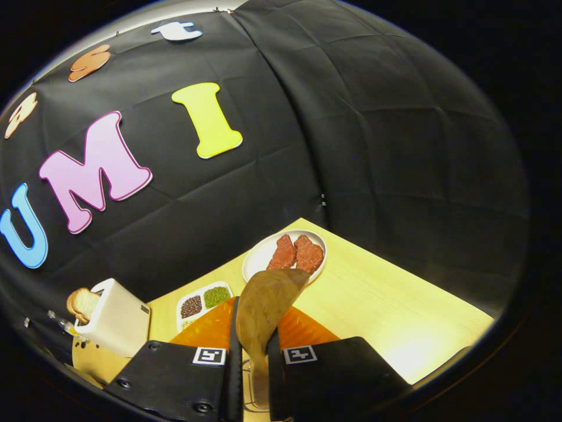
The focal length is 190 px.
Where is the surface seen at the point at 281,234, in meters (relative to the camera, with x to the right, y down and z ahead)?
(0.002, 0.071, 0.503)

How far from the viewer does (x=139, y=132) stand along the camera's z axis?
15.97 inches

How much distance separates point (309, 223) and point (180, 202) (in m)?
0.403

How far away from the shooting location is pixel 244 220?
2.123 feet

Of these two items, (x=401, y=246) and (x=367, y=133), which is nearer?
(x=367, y=133)

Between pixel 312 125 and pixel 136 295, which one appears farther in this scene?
pixel 312 125

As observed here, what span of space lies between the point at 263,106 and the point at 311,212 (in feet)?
1.752

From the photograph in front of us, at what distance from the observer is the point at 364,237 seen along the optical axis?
82.5 centimetres

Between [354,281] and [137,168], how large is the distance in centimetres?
64.9

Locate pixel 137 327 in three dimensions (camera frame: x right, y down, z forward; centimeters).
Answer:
(-33.7, 33.1, 26.7)

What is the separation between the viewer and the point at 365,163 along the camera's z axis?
649mm

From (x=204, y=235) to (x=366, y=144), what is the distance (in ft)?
2.245

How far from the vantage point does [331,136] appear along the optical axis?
2.216 ft

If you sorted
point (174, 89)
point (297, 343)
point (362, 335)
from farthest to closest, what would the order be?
point (174, 89), point (362, 335), point (297, 343)

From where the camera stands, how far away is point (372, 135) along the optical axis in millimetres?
571

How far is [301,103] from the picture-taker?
0.649m

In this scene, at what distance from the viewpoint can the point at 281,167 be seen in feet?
2.271
